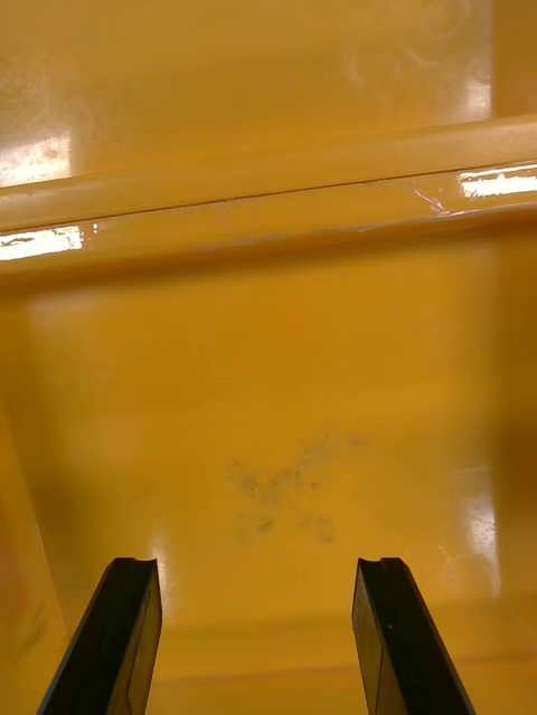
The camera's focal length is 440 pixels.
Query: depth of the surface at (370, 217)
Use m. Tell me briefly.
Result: Around 0.159 meters.
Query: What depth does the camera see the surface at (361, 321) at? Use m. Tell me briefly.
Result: Depth: 0.232 meters.
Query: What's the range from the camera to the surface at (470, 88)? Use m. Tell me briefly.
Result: Estimated at 0.205 meters.
